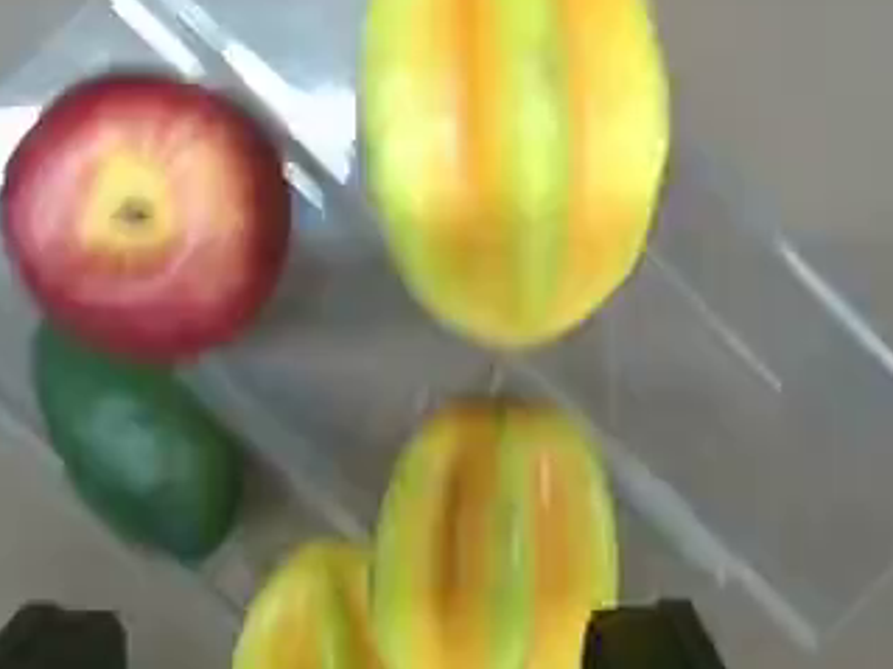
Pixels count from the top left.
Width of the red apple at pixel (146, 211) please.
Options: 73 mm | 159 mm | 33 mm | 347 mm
73 mm

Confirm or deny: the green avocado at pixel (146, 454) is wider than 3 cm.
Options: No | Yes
Yes

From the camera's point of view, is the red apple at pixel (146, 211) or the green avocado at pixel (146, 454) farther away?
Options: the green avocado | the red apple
the green avocado

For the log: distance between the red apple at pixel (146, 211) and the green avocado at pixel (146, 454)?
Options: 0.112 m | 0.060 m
0.112 m

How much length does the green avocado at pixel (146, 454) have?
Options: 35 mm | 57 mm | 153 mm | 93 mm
93 mm

